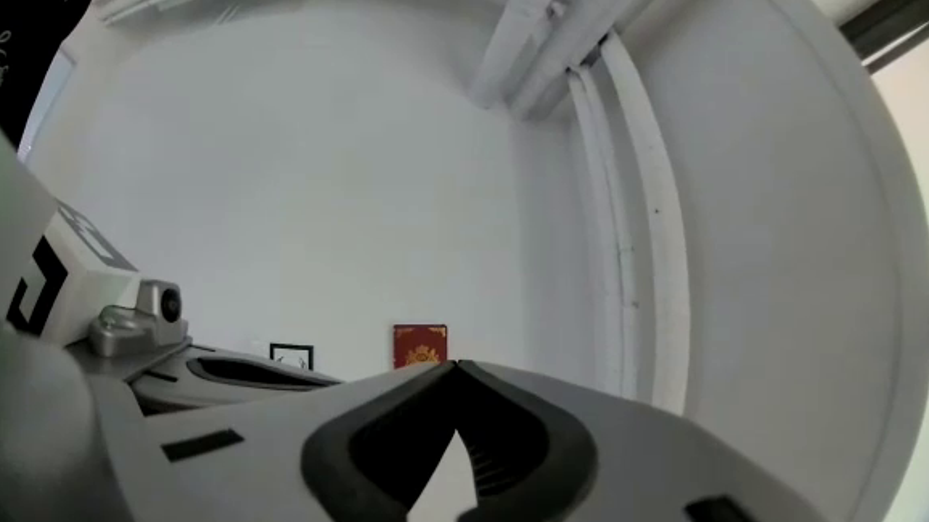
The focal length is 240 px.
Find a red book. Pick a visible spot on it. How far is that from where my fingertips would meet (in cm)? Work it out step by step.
Where the fingertips would meet: at (449, 358), depth ≈ 10.7 cm
Red book: at (415, 342), depth ≈ 74.1 cm
Ahead = object depth − fingertip depth = 74.1 − 10.7 = 63.4 cm
Right of the fingertips ≈ -15.2 cm
Down from the fingertips ≈ 26.4 cm
Straight-line distance = √(ahead² + right² + down²) = √(63.4² + (-15.2)² + 26.4²) = 70.3 cm
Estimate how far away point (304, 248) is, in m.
0.748
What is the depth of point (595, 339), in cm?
96.0
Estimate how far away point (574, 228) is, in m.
1.057
